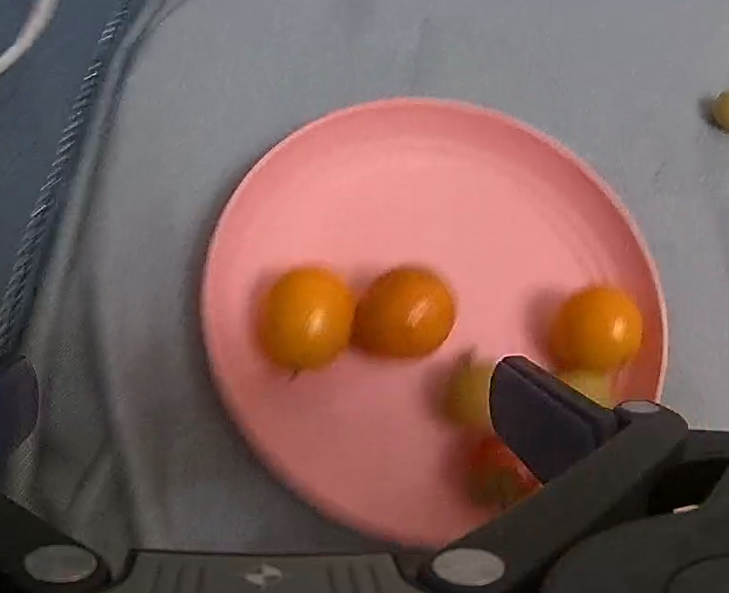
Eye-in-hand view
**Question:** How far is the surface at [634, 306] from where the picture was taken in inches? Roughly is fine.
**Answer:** 11 inches

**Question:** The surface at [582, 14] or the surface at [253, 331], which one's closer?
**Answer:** The surface at [253, 331]

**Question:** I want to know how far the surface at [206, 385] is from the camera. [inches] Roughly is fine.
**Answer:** 10 inches

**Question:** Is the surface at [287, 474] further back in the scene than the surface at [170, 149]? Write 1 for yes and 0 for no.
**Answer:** 0

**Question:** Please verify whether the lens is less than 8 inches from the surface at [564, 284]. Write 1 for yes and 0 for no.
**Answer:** 0

